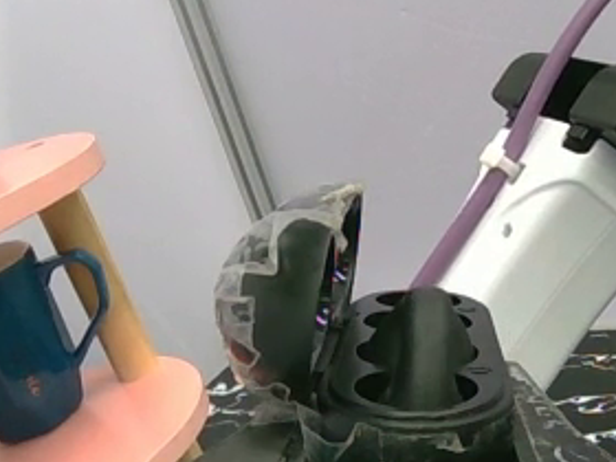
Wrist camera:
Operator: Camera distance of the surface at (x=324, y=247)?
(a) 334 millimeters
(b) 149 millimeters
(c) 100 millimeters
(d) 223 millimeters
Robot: c
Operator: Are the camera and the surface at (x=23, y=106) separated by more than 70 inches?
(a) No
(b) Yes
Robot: a
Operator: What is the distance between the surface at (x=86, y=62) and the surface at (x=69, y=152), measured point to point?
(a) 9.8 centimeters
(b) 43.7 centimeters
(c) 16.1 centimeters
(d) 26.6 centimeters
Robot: b
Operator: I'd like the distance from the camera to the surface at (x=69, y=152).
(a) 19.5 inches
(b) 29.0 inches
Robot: a
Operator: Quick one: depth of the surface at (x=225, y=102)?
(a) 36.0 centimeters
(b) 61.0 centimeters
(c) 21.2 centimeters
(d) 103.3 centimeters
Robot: d
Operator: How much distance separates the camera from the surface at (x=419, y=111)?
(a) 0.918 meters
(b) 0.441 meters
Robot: a
